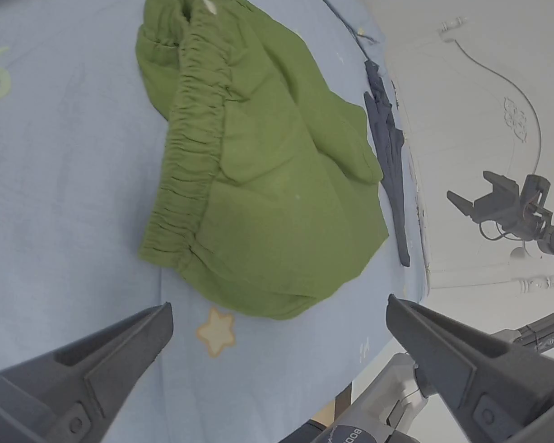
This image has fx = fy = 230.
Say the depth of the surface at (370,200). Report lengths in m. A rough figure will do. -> 0.43 meters
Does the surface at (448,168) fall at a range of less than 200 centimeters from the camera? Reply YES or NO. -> YES
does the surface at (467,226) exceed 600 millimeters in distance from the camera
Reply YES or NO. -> YES
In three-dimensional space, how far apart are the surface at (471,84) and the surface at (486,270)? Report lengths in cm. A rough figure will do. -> 87 centimeters
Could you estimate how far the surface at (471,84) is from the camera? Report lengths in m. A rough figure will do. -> 0.81 meters
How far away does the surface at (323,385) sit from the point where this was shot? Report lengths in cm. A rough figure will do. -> 27 centimeters
